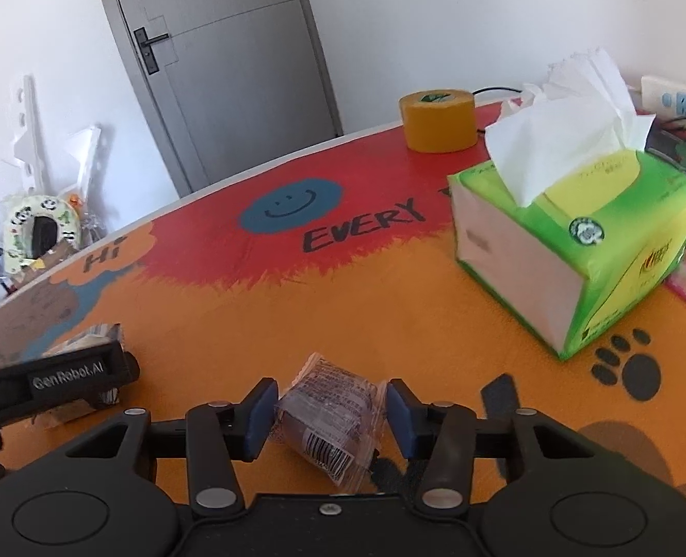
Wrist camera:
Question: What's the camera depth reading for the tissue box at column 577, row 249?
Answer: It's about 131mm away.

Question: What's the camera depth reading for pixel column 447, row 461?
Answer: It's about 68mm away.

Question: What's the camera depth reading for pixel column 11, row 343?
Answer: It's about 286mm away.

